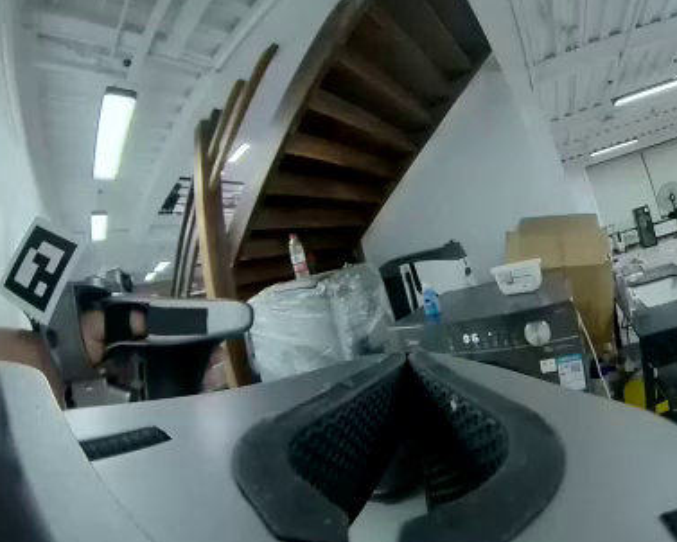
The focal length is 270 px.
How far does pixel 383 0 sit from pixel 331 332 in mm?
1694

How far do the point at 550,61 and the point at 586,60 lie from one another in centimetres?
36.4

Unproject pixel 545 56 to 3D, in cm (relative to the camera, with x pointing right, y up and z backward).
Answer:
(187.1, 200.7, -155.3)

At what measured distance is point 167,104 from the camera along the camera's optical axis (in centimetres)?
181.0

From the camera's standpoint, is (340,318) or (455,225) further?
(455,225)

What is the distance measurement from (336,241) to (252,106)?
4.434 ft

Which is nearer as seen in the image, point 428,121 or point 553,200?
point 553,200

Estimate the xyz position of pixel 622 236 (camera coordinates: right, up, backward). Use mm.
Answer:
(6355, 525, -4024)

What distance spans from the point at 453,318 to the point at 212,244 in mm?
1584

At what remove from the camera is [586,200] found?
437.8 cm

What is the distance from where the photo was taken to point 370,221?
8.286 ft

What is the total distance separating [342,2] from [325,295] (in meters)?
1.393

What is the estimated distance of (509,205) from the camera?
173.1cm

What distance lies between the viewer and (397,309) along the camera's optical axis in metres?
1.860

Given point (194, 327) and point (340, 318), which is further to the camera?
point (340, 318)

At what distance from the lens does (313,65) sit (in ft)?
3.610

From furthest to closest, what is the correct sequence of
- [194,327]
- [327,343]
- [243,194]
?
[243,194], [327,343], [194,327]

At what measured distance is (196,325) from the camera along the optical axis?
200mm

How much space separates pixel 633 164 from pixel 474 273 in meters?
5.916

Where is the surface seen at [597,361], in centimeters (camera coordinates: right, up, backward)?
(135.4, -57.5, -105.3)

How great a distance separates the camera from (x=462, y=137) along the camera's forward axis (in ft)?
5.984

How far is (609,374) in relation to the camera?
0.983 m

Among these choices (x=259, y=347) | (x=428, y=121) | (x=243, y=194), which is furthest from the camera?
(x=428, y=121)
